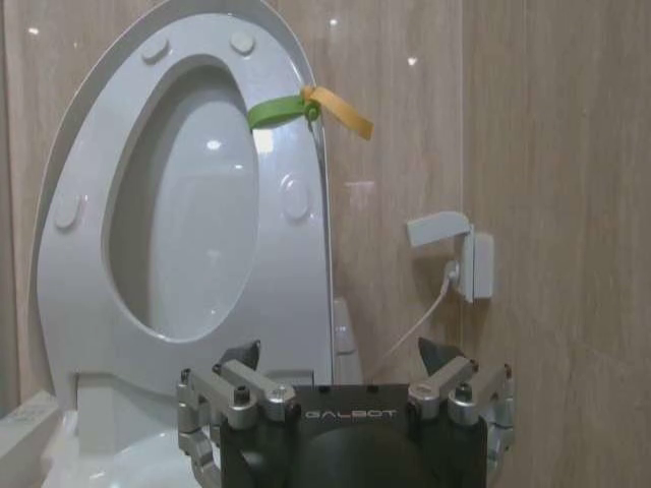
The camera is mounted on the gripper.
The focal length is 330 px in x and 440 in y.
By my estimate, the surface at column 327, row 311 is 0.403 metres from the camera.
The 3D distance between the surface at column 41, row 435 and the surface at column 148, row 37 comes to 0.462 metres.
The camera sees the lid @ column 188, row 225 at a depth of 0.497 metres.
